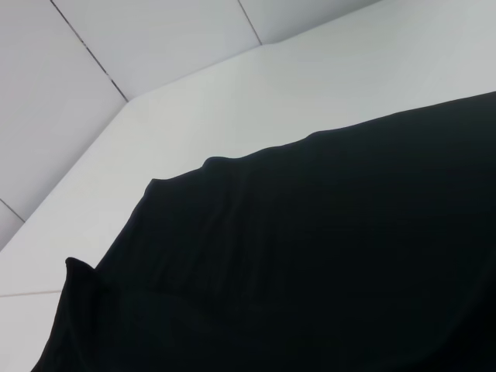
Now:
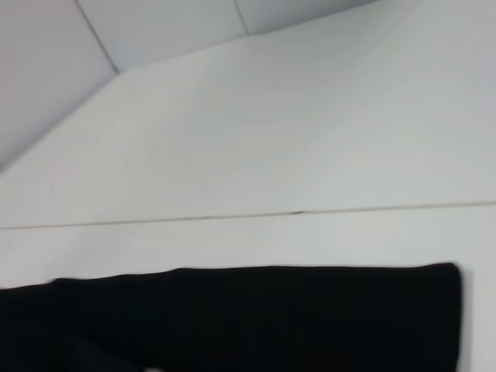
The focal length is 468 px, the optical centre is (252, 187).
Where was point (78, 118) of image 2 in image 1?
[93, 156]
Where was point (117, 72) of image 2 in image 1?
[126, 100]
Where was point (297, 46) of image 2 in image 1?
[321, 52]
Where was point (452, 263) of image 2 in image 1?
out of view
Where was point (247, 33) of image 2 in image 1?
[260, 43]
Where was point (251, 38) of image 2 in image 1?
[265, 47]
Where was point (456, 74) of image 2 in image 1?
out of view
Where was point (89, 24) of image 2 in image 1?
[92, 54]
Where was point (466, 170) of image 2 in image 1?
out of view
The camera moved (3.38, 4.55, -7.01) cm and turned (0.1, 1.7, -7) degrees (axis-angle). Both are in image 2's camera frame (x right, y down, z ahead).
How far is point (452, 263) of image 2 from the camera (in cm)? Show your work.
Same point in image 1: out of view, so can't triangulate
Estimated depth ~ 33.8 cm
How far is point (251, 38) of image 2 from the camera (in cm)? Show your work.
Same point in image 1: (265, 47)
Lens distortion: small
Without the rotation = (265, 47) rotated by (-0.1, -1.7, 7) degrees = (268, 50)
Shift in x = 268 - 251 = 17 px
Pixels from centre = 268 - 252 = 16 px
Depth = (focal length * move right - pixels from centre * move ahead) / shift = (468 * 3.38 - 16 * (-7.01)) / 17 = (1581.84 - (-112.16)) / 17 = 1694 / 17 = 99.6 cm
